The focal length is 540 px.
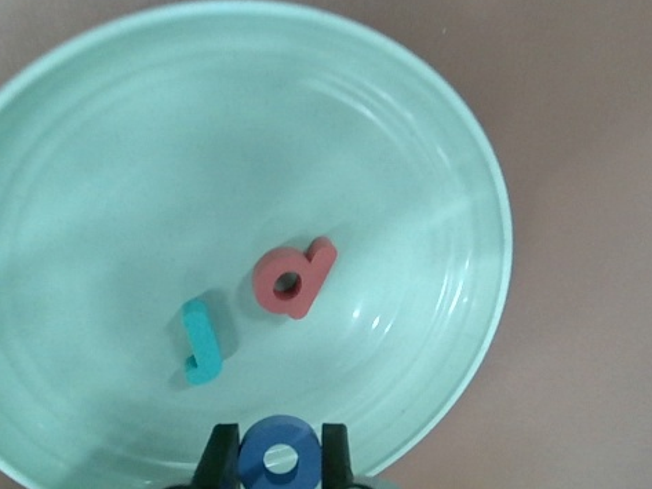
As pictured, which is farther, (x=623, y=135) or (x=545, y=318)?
(x=545, y=318)

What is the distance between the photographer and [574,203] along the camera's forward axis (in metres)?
0.238

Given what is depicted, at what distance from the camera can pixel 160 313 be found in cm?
19.2

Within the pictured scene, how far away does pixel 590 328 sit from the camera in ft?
0.889

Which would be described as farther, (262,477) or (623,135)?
(623,135)

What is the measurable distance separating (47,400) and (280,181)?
0.113 m

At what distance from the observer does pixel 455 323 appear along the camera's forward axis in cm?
21.7

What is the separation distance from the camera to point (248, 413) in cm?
22.0

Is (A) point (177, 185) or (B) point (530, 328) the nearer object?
(A) point (177, 185)

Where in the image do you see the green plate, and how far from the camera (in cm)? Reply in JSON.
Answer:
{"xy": [32, 164], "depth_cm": 15.4}

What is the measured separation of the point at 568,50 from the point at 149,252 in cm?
17.5

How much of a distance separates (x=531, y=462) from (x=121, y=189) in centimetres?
26.1

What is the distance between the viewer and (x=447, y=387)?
0.222 metres

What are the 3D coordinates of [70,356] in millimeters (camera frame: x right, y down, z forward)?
(-91, 40, 186)

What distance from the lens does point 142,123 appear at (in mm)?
164

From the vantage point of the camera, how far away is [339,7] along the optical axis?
17.8 cm

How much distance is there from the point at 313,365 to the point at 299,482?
0.069 meters

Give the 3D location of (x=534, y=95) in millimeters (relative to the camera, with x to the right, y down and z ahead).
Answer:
(82, -58, 212)
